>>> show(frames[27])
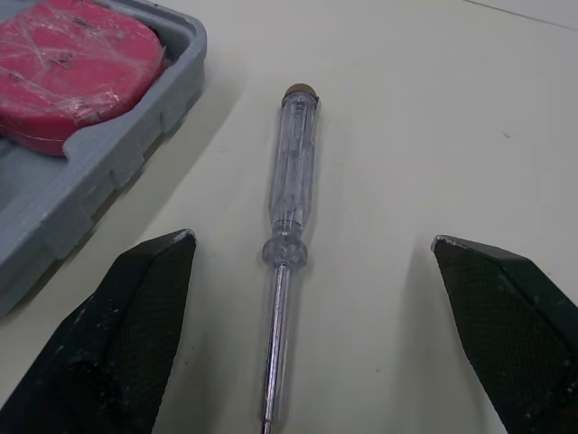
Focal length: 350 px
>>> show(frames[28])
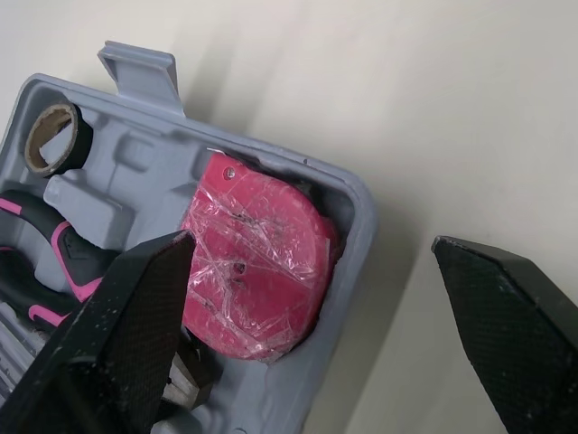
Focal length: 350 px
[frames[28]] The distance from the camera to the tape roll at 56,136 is 0.186m.
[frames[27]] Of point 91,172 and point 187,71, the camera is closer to point 91,172.
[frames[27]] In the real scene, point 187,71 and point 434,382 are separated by 0.120m, point to point.
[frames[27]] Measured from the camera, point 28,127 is 0.100m away.
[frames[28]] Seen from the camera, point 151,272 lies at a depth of 0.070m.
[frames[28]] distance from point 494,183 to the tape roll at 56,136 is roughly 0.206m
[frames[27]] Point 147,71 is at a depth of 0.111m.
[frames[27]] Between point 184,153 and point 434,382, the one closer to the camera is point 434,382.
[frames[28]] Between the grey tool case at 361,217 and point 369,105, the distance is 0.048m.
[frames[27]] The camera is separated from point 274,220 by 0.108m.
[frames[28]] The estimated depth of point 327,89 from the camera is 0.132m.
